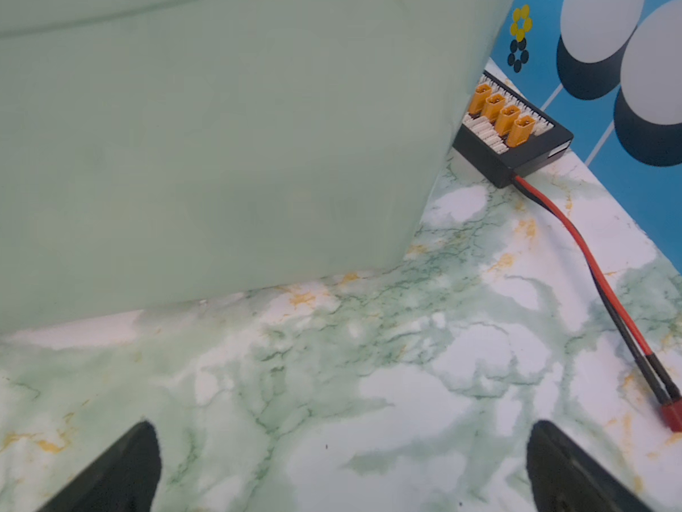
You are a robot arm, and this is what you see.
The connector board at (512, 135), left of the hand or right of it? Right.
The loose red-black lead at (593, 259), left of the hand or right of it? Right.
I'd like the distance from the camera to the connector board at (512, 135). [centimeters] About 27.5 cm.
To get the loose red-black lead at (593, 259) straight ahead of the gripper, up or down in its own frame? Down.
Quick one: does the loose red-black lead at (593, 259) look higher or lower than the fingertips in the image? Higher.
